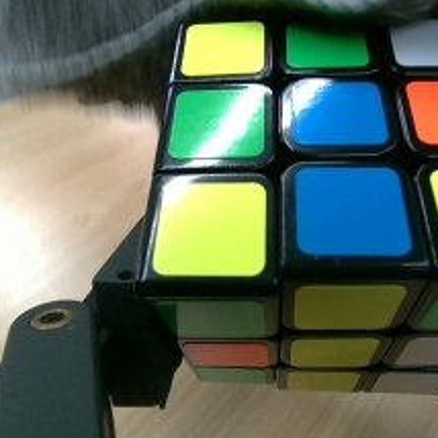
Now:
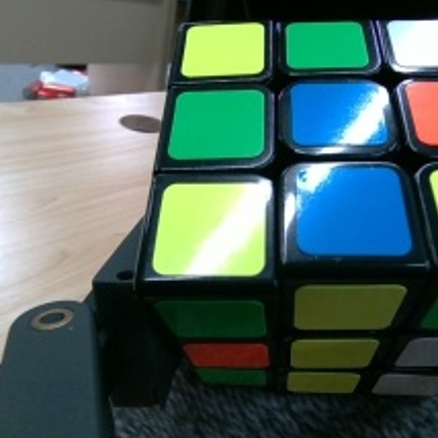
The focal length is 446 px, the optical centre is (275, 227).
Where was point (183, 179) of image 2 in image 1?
moved
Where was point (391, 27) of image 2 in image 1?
moved
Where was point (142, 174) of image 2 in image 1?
[102, 150]
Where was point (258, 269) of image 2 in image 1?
moved
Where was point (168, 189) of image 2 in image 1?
moved
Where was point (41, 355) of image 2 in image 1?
on the gripper
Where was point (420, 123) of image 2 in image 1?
moved
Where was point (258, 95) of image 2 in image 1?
moved
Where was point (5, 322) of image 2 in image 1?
out of view
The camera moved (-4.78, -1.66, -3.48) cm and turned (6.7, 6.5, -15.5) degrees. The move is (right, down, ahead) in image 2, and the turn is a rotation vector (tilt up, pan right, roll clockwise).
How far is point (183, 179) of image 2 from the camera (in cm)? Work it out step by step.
Same point in image 1: it moved, so can't triangulate
Depth ≈ 7.4 cm
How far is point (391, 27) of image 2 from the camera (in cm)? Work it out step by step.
Same point in image 1: it moved, so can't triangulate
Depth ≈ 9.2 cm
